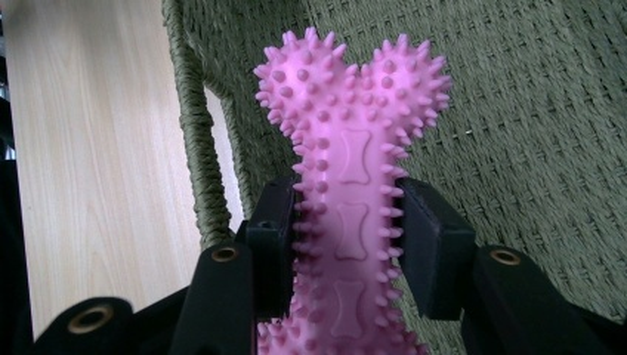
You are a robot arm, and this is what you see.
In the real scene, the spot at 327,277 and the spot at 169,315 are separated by 0.034 m, point to point.
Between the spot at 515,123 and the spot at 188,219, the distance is 0.245 m.
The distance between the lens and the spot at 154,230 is 0.257 m.
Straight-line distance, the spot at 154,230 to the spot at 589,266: 0.299 m.
